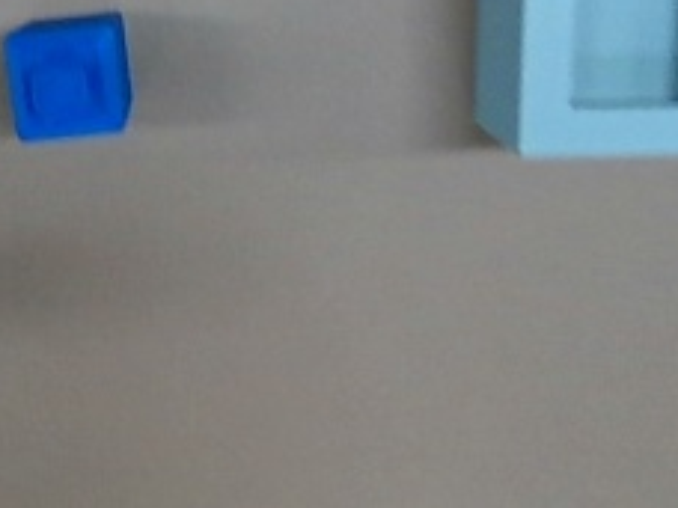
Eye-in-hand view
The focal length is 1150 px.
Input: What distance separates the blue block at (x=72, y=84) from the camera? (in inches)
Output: 18.6in.
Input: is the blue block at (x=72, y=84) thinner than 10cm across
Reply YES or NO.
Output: YES.
